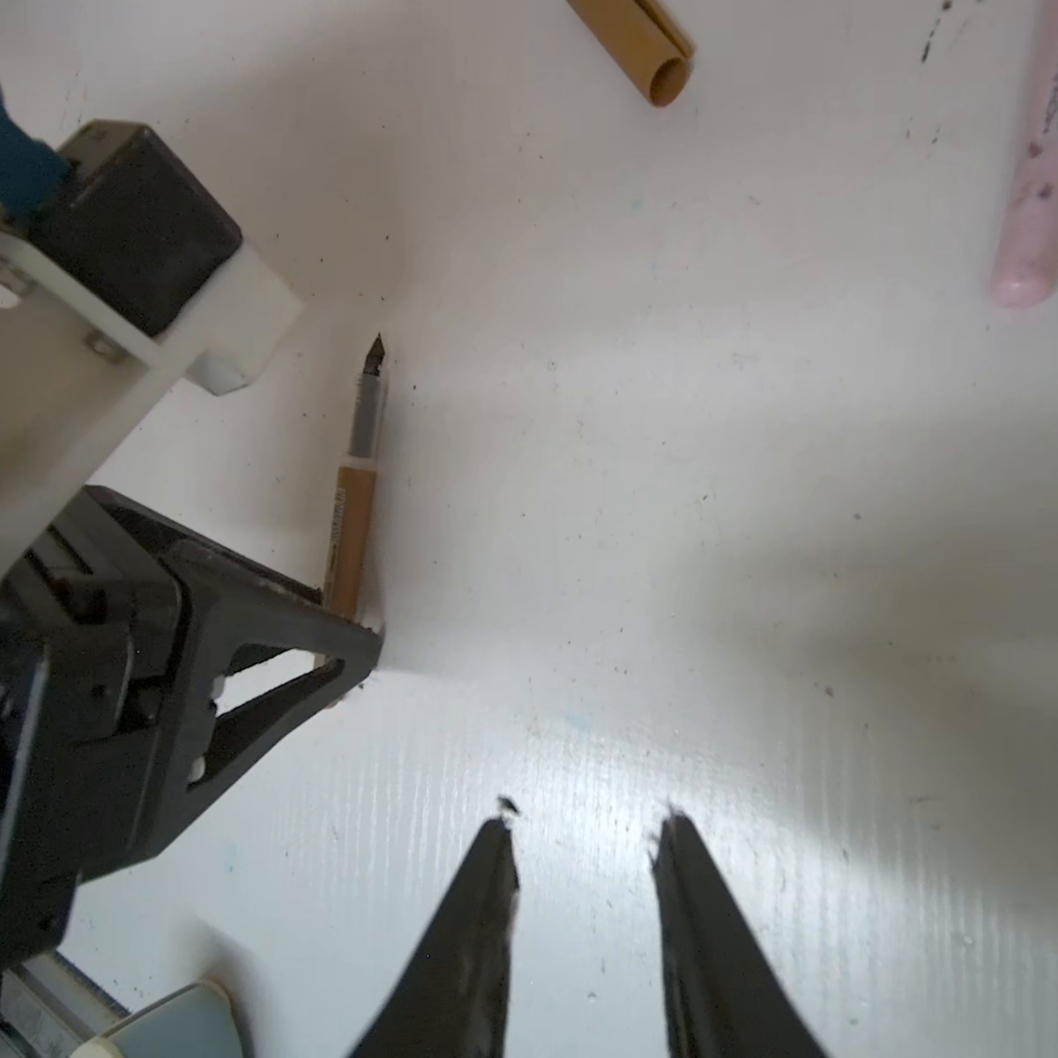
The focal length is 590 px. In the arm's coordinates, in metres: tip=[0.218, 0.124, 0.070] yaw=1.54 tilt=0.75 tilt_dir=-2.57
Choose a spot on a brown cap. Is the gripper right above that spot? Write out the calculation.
Brown cap: at (632, 40)
Spot straight below the gripper: (694, 757)
Error right in the picture: about -0.006 m
Error up in the picture: about 0.178 m
Picture right, in the arm's axes = (cos(yaw), sin(yaw)) = (cos(1.54), sin(1.54)) = (0.031, 1.000)
Picture up, in the arm's axes = (-sin(yaw), cos(yaw)) = (-1.000, 0.031)
Move = error right * picture right + error up * picture up = -0.006 * (0.031, 1.000) + 0.178 * (-1.000, 0.031) = (-0.178, 0.000) m
New position = tip + move = (0.218, 0.124) + (-0.178, 0.000) = (0.040, 0.124) m
Length of the move = sqrt((-0.178)^2 + 0.000^2) = 0.178 m
Lined up (within 0.02 m)? 0.178 >= 0.02, so no
